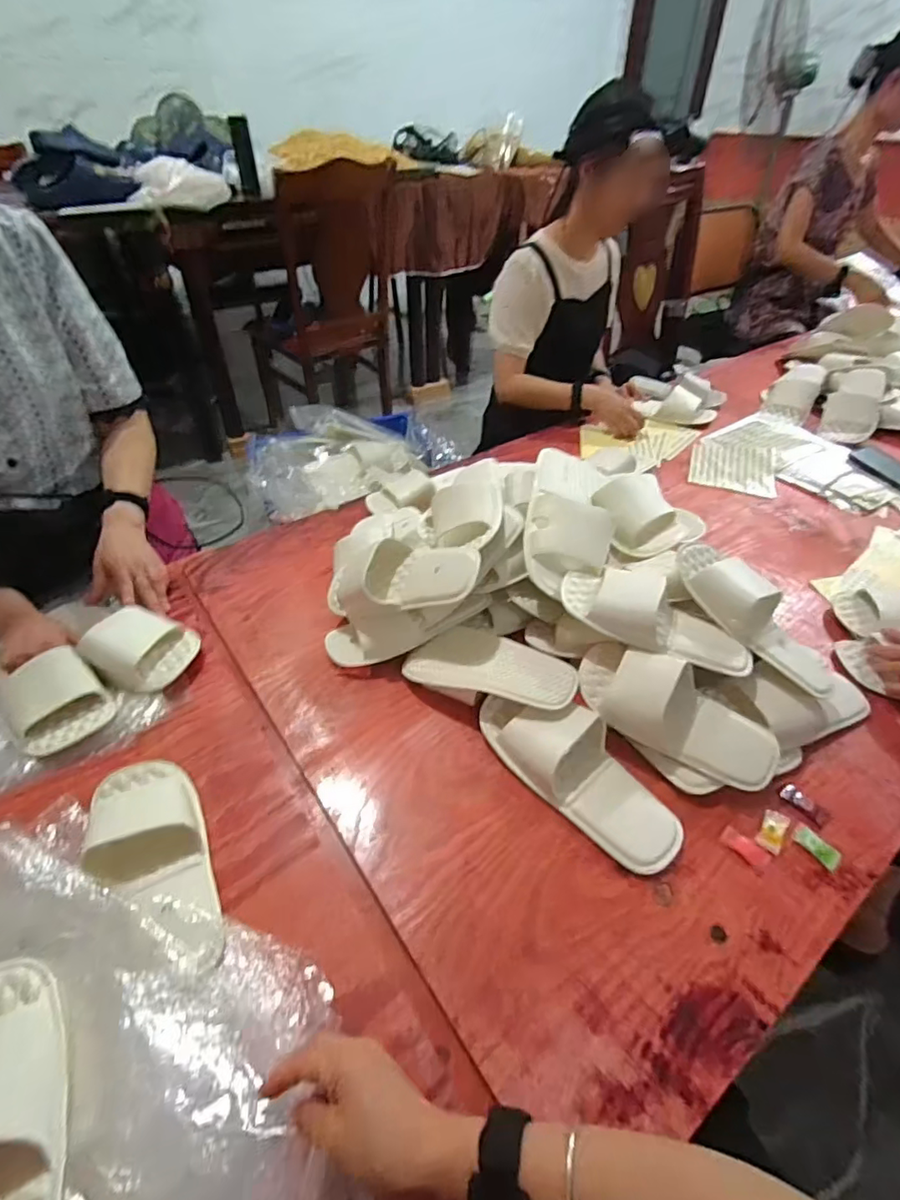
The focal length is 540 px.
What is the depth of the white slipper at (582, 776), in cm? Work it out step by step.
Edges: (489, 697), (663, 870)
True size across the view ≈ 27.4 cm
Size in the image = √((663 − 489)² + (870 − 697)²) = 245 px
Distance from the camera = focal length × true size ÷ size in the image = 540 × 27.4 ÷ 245 = 60.4 cm
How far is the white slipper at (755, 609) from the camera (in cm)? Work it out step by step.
Edges: (677, 552), (833, 674)
True size across the view ≈ 24.0 cm
Size in the image = √((833 − 677)² + (674 − 552)²) = 198 px
Distance from the camera = focal length × true size ÷ size in the image = 540 × 24.0 ÷ 198 = 65.5 cm
